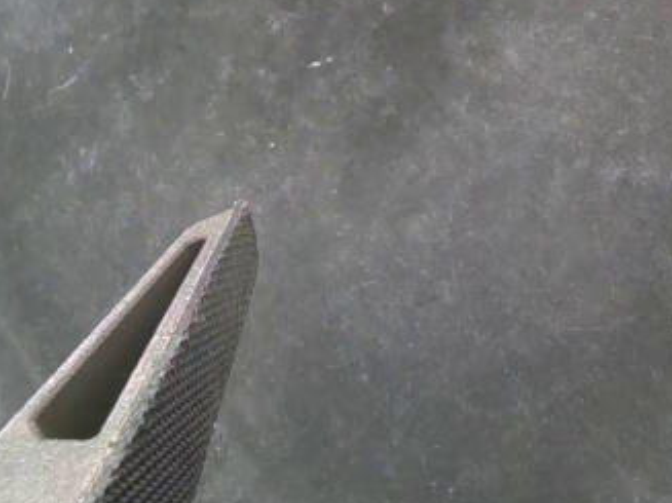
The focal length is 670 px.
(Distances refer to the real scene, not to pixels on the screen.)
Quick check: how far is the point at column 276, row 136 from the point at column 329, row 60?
4.0 cm.
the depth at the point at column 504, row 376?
22.1 cm.
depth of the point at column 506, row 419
21.6 cm.
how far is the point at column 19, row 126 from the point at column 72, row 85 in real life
3.1 cm.
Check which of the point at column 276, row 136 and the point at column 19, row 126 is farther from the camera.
The point at column 19, row 126.
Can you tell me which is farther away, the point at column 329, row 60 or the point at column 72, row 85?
The point at column 72, row 85.
